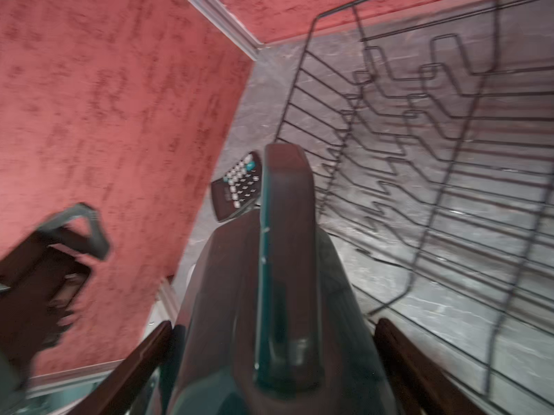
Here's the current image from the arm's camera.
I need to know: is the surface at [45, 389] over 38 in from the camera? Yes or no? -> no
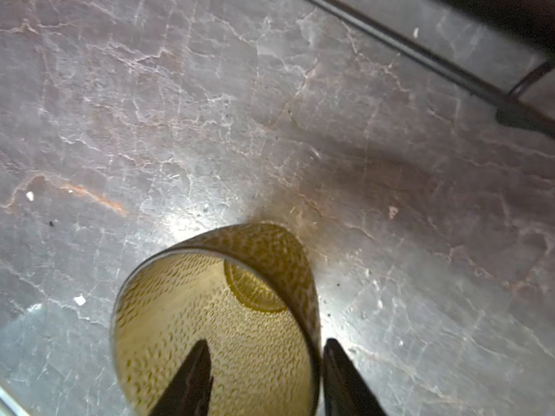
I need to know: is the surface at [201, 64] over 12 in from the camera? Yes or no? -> no
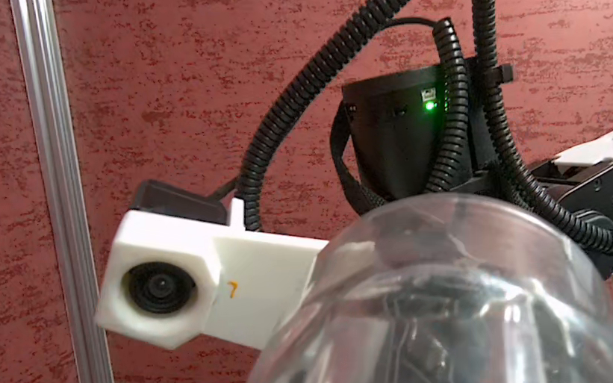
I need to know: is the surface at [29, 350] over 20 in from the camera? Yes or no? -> yes
